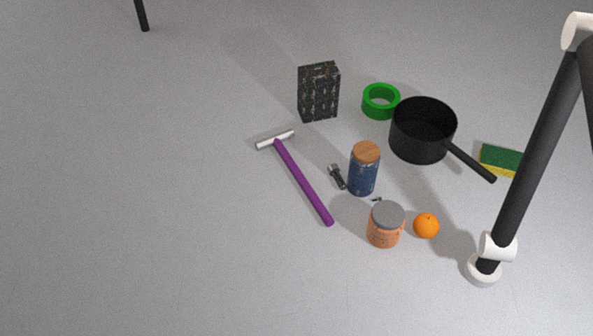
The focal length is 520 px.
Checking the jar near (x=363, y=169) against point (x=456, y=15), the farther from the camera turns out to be point (x=456, y=15).
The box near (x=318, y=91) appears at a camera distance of 1.39m.
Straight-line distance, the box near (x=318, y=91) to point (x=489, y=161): 0.48m.
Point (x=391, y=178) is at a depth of 1.36m.
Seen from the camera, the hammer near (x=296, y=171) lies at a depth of 1.34m.
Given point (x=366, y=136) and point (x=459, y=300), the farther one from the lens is point (x=366, y=136).
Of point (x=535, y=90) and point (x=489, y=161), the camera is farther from point (x=535, y=90).
